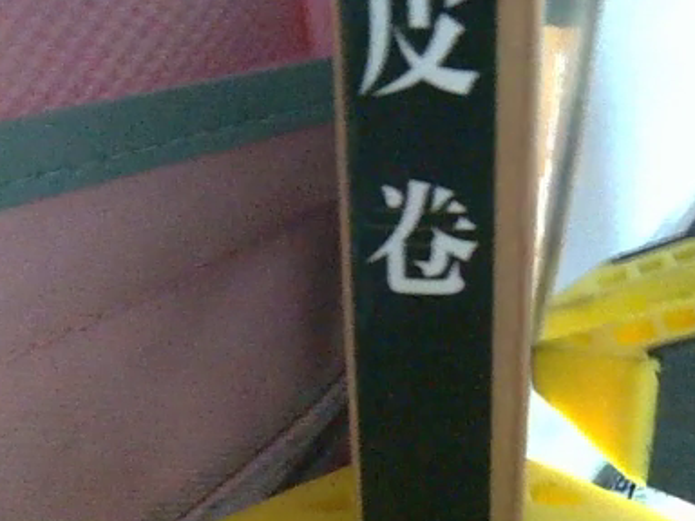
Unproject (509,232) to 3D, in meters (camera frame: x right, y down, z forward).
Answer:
(0.012, -0.002, 0.050)

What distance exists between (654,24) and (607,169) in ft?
0.23

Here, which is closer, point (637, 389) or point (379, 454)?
point (379, 454)

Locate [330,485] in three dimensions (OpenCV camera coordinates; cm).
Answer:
(-0.2, 2.6, 8.5)

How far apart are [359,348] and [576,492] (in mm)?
40

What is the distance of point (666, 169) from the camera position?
352mm

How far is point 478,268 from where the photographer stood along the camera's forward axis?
0.05 m

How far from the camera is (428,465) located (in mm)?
57

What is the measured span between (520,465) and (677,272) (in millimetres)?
161

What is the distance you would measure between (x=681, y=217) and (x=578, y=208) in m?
0.13

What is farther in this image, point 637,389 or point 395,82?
point 637,389

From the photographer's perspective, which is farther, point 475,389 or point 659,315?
point 659,315

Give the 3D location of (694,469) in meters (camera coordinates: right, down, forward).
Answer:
(0.083, 0.050, 0.164)

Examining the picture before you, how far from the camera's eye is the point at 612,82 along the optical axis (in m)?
0.29

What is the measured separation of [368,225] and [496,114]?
0.01 meters

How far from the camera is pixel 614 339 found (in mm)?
172

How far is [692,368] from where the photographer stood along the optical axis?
15.5 centimetres

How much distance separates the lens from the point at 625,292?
0.20 m

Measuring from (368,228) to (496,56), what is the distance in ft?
0.05

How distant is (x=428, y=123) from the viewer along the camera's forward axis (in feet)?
0.16

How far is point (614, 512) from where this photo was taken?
0.07 m
